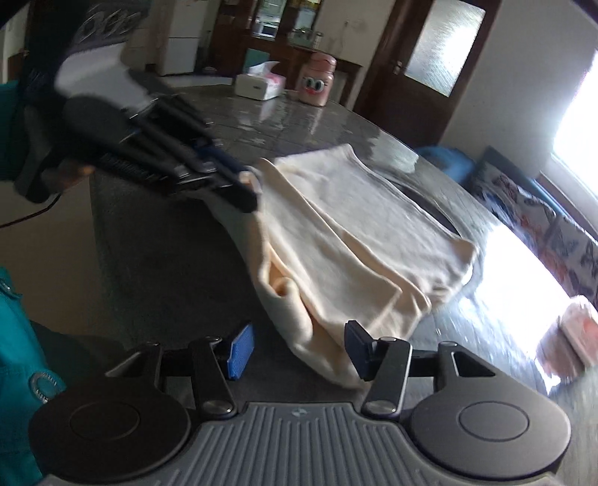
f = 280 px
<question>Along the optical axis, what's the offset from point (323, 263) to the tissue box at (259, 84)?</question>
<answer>315 mm.</answer>
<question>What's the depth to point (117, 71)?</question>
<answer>131 mm.</answer>
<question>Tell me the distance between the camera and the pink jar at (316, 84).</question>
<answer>628 mm.</answer>
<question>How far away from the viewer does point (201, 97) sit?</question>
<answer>515 mm.</answer>
